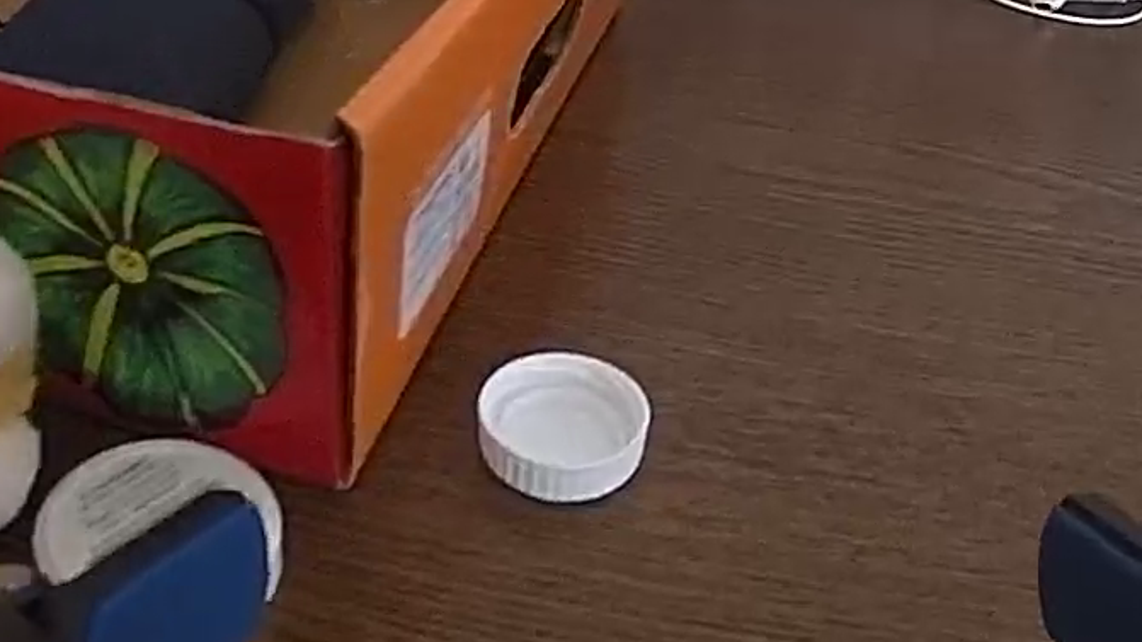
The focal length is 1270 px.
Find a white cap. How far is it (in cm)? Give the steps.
Position in the image: (557, 419)
Endpoints: (479, 428), (647, 428)
Apparent size = 647 - 479 = 168 px
True size ≈ 3.0 cm
Distance = focal length * true size / apparent size = 1270 * 3.0 / 168 = 22.7 cm
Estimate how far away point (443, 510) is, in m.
0.21
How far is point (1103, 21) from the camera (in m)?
0.44
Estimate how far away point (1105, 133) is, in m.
0.37
